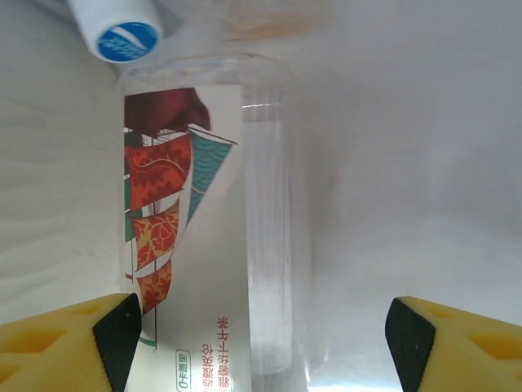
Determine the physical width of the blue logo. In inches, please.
0.9 in
